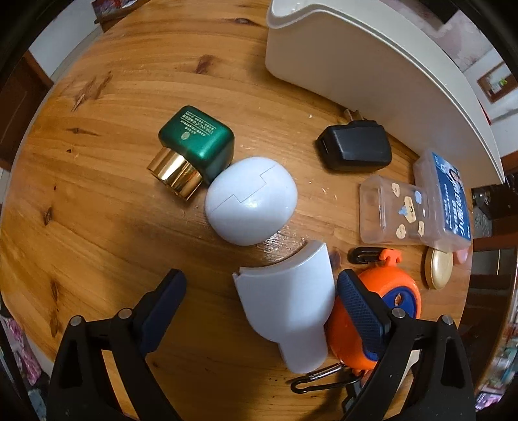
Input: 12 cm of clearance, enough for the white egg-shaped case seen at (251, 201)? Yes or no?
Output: yes
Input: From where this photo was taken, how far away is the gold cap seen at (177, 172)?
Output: 9.1 cm
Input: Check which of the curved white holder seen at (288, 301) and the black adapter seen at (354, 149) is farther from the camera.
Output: the black adapter
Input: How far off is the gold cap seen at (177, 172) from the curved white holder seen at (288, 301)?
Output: 8.7 cm
